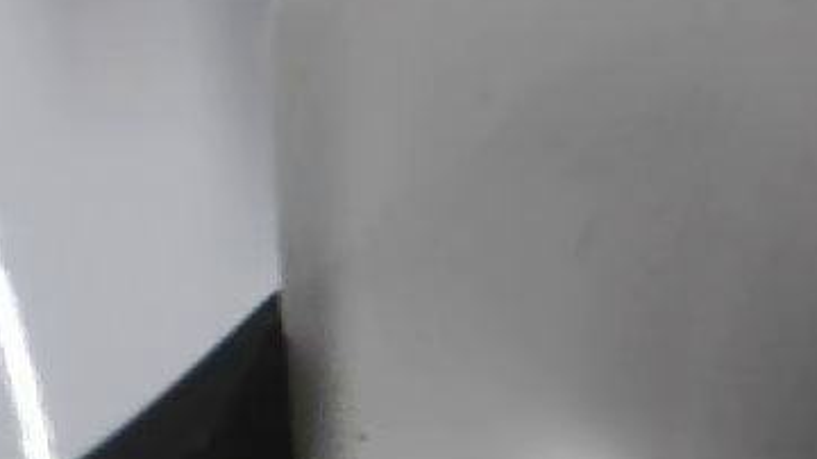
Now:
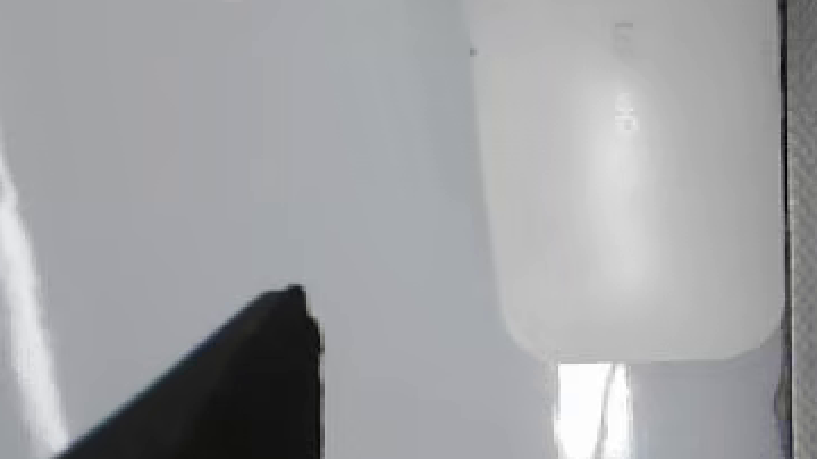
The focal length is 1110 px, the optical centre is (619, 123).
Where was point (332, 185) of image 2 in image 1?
hidden
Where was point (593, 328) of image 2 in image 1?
out of view
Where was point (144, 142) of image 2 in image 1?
out of view
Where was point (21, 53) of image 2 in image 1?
out of view
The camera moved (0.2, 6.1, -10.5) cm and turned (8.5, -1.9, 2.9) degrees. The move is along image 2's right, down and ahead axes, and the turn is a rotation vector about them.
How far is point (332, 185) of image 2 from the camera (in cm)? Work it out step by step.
Same point in image 1: hidden, so can't triangulate
Depth by eye ≈ 26.5 cm
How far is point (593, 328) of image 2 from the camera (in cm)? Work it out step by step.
Same point in image 1: out of view, so can't triangulate
Depth by eye ≈ 24.7 cm
